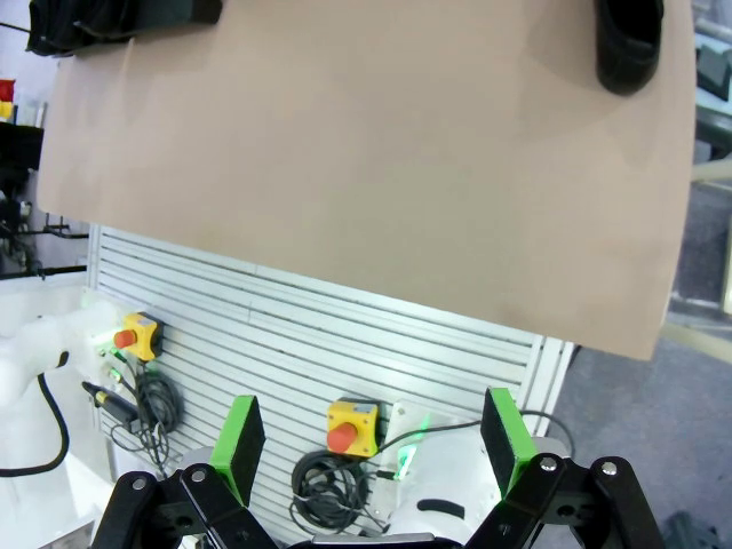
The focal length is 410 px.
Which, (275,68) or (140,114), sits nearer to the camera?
(275,68)

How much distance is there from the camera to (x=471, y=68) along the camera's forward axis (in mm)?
428

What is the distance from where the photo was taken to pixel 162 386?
2.633 feet

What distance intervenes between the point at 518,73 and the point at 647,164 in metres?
0.179

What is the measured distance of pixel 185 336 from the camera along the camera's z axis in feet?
2.582

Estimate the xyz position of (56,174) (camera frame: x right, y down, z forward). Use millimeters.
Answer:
(-680, -235, 707)

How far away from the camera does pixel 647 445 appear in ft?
3.792

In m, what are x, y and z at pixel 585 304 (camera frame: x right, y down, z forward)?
(0.242, 0.025, 0.420)

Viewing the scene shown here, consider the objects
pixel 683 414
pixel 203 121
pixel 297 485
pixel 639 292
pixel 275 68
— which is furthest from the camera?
pixel 683 414

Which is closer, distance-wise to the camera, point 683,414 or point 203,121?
point 203,121

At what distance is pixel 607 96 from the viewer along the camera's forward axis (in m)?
0.381

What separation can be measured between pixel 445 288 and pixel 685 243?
1150mm

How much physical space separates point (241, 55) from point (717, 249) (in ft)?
4.821

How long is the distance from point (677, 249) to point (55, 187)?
3.605 feet

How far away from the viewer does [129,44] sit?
60.0cm

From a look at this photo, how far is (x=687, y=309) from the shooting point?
1.100 meters

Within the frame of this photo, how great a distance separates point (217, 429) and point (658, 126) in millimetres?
906

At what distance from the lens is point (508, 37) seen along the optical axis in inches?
16.06

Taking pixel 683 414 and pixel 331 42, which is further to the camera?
pixel 683 414

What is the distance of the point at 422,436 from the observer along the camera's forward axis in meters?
0.615

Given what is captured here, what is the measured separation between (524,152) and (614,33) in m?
0.170

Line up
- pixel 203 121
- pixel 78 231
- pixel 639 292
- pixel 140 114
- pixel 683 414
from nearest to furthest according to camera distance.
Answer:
pixel 639 292 < pixel 203 121 < pixel 140 114 < pixel 683 414 < pixel 78 231

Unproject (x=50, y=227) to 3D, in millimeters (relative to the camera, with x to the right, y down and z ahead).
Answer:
(-1817, -316, 1881)
